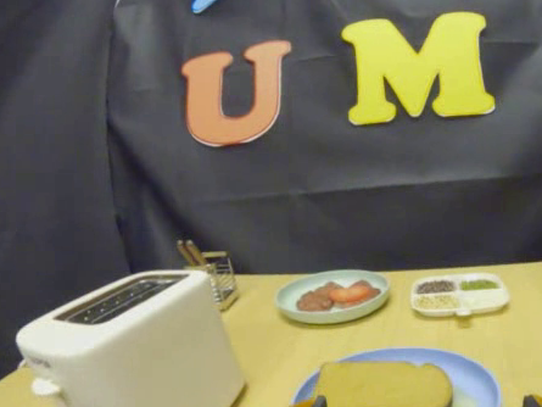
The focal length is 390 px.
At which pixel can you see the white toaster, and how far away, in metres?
(133, 377), 0.270 metres

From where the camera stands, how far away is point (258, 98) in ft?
3.313

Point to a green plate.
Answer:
(331, 295)

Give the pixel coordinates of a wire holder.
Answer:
(208,268)

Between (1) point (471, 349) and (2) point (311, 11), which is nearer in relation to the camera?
(1) point (471, 349)

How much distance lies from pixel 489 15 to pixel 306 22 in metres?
0.474

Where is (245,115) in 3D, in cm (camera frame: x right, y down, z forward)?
(-8.2, -26.2, 102.3)

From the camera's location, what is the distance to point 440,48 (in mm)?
834

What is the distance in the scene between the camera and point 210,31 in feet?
3.439

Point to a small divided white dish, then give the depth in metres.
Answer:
(459, 293), 0.564 metres

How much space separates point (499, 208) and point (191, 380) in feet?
2.623

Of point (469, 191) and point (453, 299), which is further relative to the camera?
point (469, 191)

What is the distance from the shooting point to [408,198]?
88.5cm

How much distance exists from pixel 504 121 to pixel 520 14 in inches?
13.75

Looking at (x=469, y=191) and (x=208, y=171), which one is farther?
(x=208, y=171)

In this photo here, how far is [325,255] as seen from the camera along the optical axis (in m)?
0.965

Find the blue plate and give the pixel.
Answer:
(476, 389)

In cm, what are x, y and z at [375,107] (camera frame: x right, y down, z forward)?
(24.0, -26.9, 90.8)

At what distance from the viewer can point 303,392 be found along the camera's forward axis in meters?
0.352

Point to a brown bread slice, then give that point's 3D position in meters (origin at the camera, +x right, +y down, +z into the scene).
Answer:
[384, 390], at (0.086, 0.188, 0.299)

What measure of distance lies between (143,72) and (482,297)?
3.688 ft

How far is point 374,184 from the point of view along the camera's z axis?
35.98 inches

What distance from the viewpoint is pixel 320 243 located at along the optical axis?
967 mm
